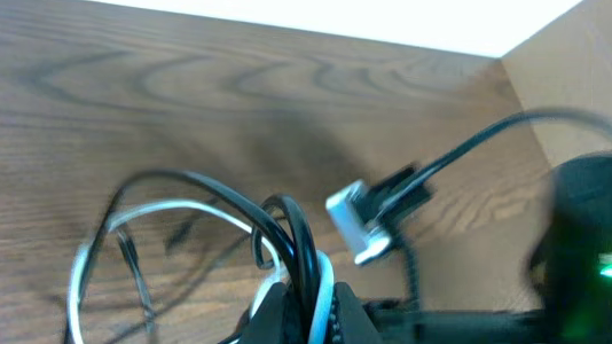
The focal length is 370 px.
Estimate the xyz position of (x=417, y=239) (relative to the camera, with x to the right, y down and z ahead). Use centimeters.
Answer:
(15.5, 9.3, 51.3)

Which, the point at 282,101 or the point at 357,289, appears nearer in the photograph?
the point at 357,289

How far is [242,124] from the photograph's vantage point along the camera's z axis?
17.46 inches

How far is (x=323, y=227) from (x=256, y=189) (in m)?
0.093

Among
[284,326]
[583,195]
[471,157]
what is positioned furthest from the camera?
[471,157]

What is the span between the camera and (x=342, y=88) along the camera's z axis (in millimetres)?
550

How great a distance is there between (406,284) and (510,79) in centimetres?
61.5

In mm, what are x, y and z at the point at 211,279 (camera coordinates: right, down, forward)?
(-91, 103, 361)

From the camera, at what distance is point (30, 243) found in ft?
0.992

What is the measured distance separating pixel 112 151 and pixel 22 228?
0.097 m

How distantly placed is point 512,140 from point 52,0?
77.7cm

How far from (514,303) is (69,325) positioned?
57.9cm

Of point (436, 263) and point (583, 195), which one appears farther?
point (436, 263)

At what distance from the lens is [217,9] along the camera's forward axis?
1.555ft

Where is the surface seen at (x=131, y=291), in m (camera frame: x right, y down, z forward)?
(-0.152, 0.104, 0.324)

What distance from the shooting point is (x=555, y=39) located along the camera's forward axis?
0.766 meters

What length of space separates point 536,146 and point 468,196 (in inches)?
12.16

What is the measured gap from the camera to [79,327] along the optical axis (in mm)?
298

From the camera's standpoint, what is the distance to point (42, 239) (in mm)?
308

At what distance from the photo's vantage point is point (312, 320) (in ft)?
0.281

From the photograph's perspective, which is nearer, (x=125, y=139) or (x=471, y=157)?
(x=125, y=139)

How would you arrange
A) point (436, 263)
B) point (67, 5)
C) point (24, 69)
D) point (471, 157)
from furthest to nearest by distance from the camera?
point (471, 157) > point (436, 263) > point (67, 5) > point (24, 69)

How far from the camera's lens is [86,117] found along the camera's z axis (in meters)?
0.360
